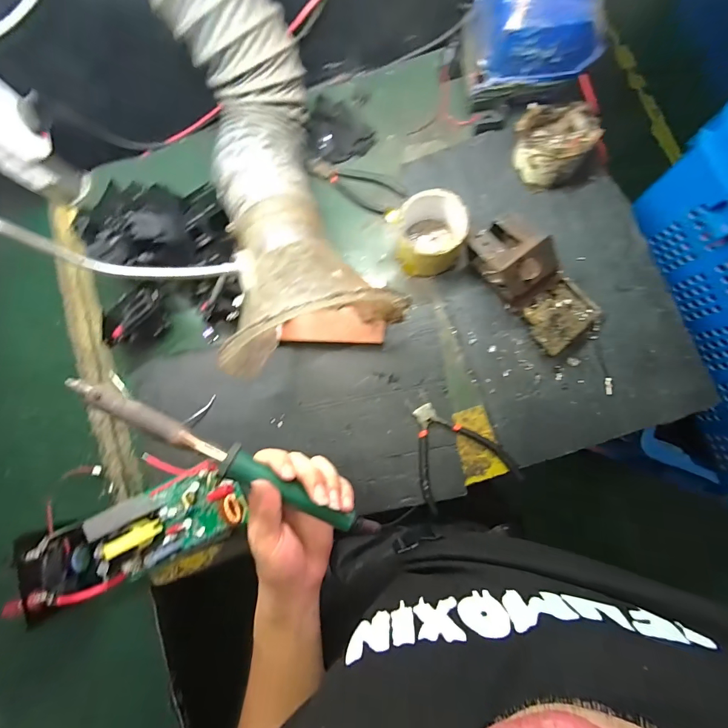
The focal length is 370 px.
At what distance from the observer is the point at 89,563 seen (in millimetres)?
467

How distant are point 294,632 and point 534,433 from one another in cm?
34.5

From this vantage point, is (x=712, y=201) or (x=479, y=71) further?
(x=479, y=71)

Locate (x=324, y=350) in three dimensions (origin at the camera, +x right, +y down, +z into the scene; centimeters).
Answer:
(-5.3, -1.8, 49.3)

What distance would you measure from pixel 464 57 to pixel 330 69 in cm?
18.3

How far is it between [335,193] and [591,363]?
0.414 meters

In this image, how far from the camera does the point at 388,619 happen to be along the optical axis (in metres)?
0.281

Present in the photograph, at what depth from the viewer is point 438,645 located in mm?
242

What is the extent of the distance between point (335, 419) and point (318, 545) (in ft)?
0.552

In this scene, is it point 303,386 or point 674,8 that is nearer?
point 303,386

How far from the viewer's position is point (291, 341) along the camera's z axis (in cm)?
49.3

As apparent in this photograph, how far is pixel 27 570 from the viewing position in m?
0.419

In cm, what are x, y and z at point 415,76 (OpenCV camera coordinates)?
(7.5, -42.3, 53.7)

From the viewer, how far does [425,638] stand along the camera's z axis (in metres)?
0.248

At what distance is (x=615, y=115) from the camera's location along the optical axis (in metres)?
1.347

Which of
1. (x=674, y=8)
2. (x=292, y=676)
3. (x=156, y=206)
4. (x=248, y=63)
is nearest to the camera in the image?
(x=292, y=676)

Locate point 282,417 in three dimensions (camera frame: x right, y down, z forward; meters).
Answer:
(-0.110, 0.072, 0.493)

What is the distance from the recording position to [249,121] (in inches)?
16.79

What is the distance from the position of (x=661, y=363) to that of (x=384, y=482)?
1.208ft

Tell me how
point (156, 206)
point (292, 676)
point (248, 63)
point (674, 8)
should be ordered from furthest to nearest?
point (674, 8) → point (156, 206) → point (248, 63) → point (292, 676)

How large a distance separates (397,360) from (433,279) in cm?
12.5

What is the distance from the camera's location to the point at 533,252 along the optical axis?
1.356 feet

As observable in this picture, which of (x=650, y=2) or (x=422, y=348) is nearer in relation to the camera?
(x=422, y=348)
